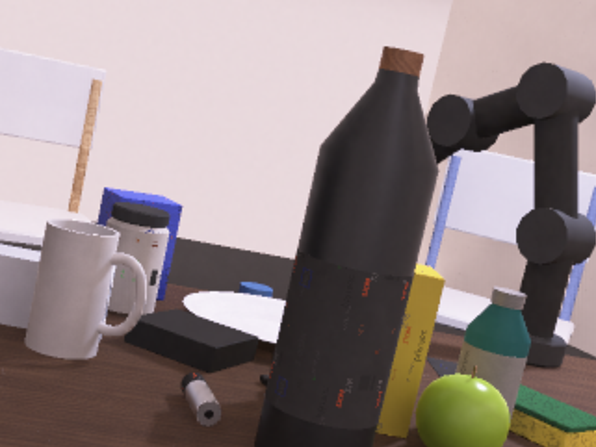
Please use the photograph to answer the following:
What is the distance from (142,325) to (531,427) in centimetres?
37.7

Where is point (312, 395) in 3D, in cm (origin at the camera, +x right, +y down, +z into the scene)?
(1.0, 12.3, 70.0)

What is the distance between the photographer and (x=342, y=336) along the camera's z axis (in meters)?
0.69

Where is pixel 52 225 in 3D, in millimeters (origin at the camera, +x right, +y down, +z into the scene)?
(-213, 1, 843)

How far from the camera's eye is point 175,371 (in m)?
0.89

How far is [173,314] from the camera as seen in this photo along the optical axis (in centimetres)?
99.0

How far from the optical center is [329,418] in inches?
27.59

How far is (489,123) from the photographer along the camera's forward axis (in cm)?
132.7

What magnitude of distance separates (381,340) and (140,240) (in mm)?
394

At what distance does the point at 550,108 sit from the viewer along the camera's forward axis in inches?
49.06

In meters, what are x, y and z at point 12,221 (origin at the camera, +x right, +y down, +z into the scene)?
(-0.674, -0.005, 2.290)

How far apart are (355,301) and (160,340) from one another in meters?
0.30

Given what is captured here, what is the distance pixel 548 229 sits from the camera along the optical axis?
123.7cm

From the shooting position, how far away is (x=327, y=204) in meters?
0.69

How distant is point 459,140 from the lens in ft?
4.39
